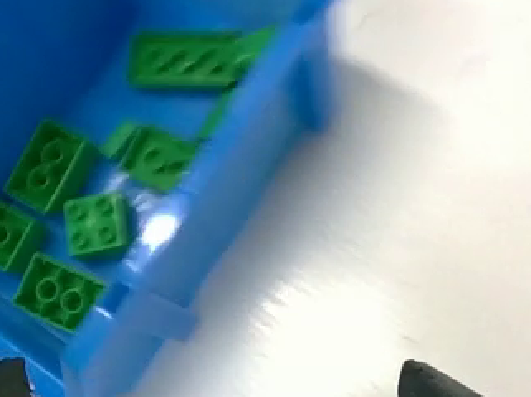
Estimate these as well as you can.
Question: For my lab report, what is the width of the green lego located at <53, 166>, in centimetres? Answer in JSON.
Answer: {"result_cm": 3.9}

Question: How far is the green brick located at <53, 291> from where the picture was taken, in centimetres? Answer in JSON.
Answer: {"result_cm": 35.8}

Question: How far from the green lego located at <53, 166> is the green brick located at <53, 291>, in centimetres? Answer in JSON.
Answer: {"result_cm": 7.0}

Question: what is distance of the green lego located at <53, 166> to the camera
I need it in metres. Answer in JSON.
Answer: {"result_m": 0.362}

